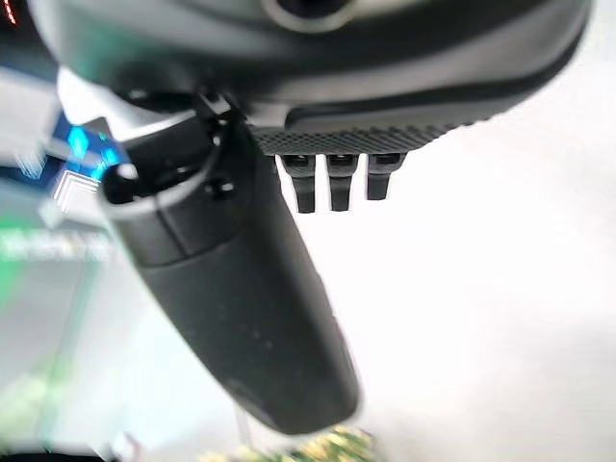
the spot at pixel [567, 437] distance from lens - 19 inches
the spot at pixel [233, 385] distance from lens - 3 inches
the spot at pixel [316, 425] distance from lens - 4 inches
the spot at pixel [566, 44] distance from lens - 2 inches
